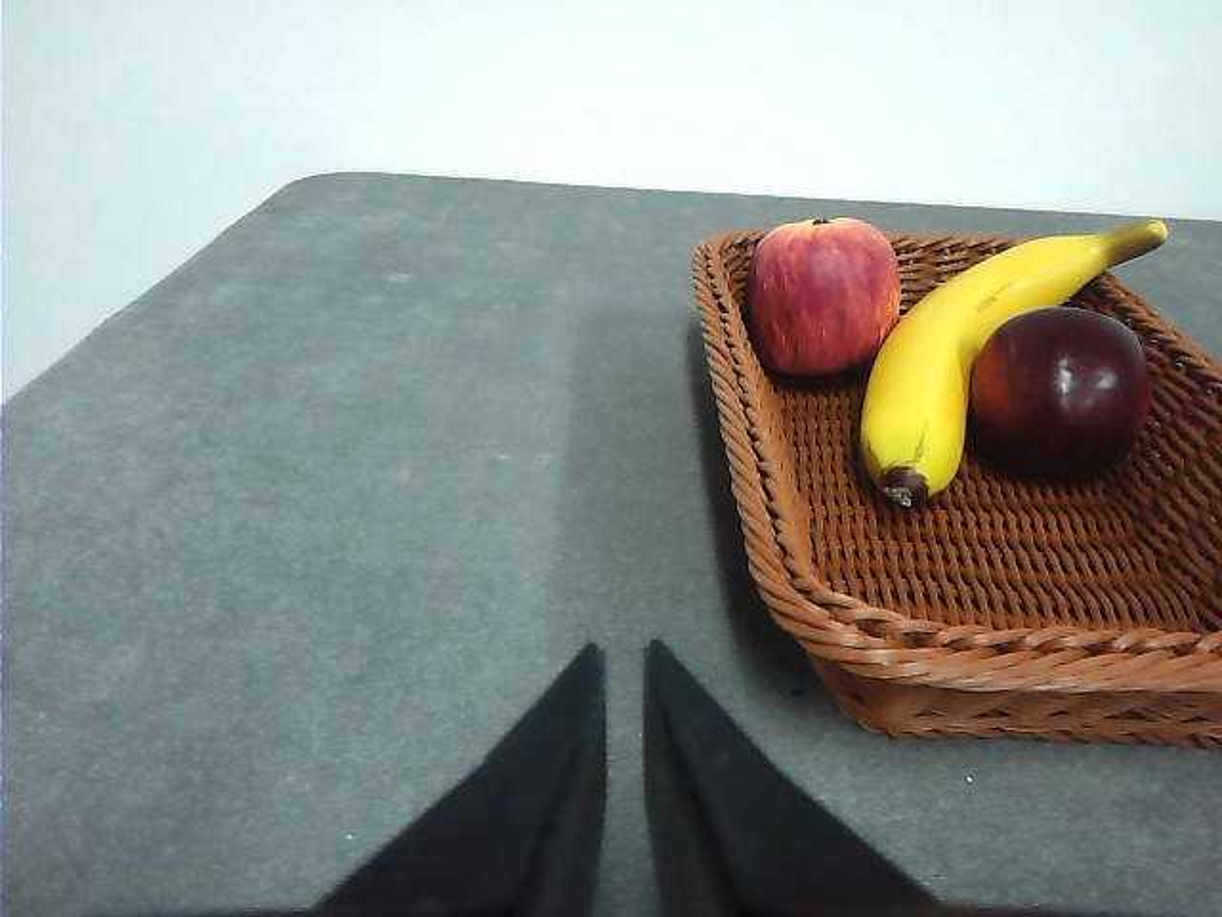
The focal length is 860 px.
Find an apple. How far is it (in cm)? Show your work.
Location: (821, 276)
Edges: (822, 220), (822, 373)
Size in the image = 373 - 220 = 153 px
Real size ≈ 6.7 cm
Depth = focal length × real size / size in the image = 860 × 6.7 / 153 = 37.7 cm
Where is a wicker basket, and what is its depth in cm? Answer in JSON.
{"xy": [1003, 610], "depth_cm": 29.1}
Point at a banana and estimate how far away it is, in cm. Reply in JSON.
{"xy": [913, 411], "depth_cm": 32.6}
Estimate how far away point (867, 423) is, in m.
0.33
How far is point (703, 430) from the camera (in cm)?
39.2
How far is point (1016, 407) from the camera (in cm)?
33.1
